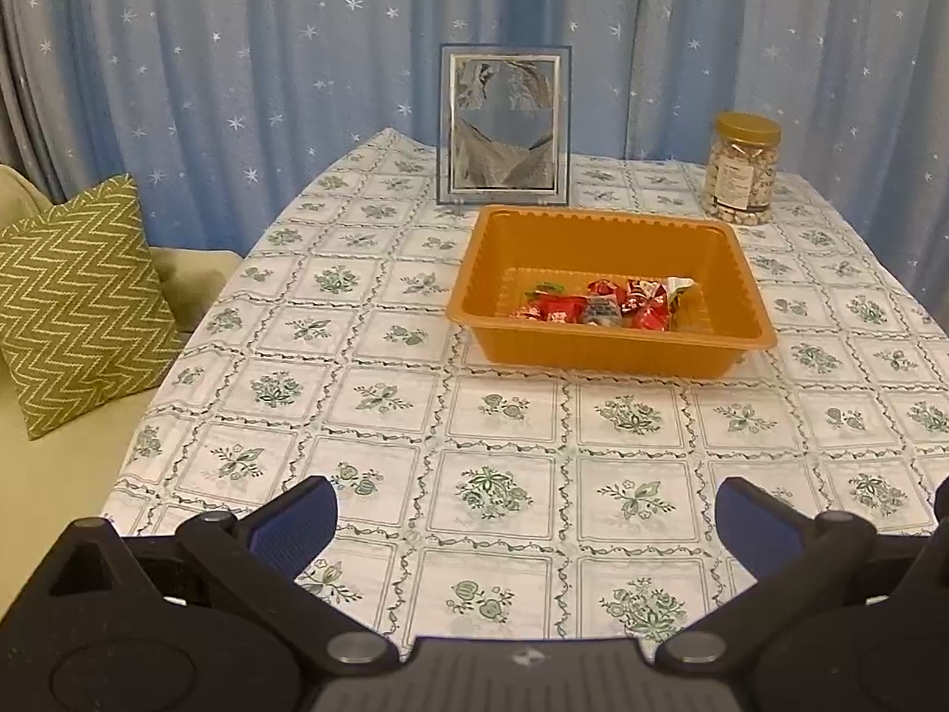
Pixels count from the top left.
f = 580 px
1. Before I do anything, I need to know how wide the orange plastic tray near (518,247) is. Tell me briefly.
The orange plastic tray near (518,247): about 27.5 cm.
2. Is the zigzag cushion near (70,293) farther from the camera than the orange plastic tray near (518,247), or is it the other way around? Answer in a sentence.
The more distant is the zigzag cushion.
